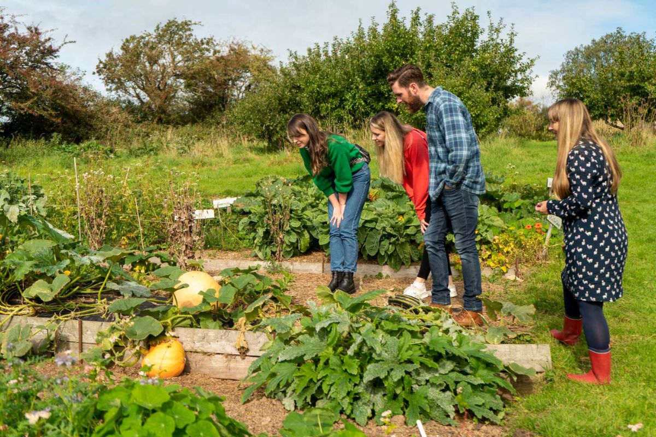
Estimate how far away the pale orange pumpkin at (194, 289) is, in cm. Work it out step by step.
Edges: (173, 292), (218, 292)
Actual size ≈ 32.7 cm
Apparent size = 218 - 173 = 45 px
Focal length ≈ 560 px
Depth = focal length · actual size / apparent size = 560 · 32.7 / 45 = 406.9 cm
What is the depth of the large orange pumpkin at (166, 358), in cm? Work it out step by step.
Edges: (142, 361), (186, 360)
Actual size ≈ 25.0 cm
Apparent size = √((186 - 142)² + (361 - 360)²) = 44 px
Depth = focal length · actual size / apparent size = 560 · 25.0 / 44 = 318.2 cm
